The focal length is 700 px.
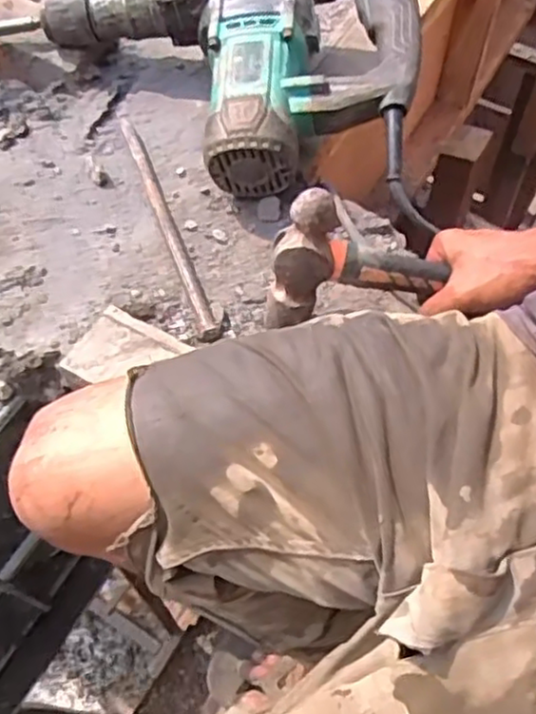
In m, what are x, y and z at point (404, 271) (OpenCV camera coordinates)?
(0.104, -0.065, 0.539)

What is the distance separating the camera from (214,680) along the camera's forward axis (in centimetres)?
76.3

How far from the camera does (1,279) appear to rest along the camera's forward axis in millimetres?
602

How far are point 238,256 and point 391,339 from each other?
9.02 inches

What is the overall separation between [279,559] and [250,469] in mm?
59

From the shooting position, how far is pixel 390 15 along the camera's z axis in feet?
2.06

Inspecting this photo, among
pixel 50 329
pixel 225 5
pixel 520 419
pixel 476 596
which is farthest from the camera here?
pixel 225 5

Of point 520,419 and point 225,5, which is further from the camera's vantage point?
point 225,5

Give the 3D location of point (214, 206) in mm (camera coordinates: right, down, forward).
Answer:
(-50, -138, 652)

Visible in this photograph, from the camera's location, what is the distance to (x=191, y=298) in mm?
580

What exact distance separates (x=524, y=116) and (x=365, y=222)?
41.90 inches

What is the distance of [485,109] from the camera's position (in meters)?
1.49

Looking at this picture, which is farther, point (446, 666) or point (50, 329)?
point (50, 329)

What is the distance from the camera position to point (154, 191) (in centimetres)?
64.9

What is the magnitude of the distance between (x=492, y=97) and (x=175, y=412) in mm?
1333

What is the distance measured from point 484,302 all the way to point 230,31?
0.33 meters

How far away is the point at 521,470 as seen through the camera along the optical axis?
1.197 ft

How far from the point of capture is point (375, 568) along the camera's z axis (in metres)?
0.40

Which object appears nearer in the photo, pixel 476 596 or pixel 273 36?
pixel 476 596

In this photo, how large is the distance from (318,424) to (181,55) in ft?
1.67

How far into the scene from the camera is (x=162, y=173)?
0.67 meters

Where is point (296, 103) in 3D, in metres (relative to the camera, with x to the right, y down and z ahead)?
(0.024, -0.214, 0.601)

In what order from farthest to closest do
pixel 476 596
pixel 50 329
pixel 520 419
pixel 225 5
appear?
pixel 225 5, pixel 50 329, pixel 520 419, pixel 476 596
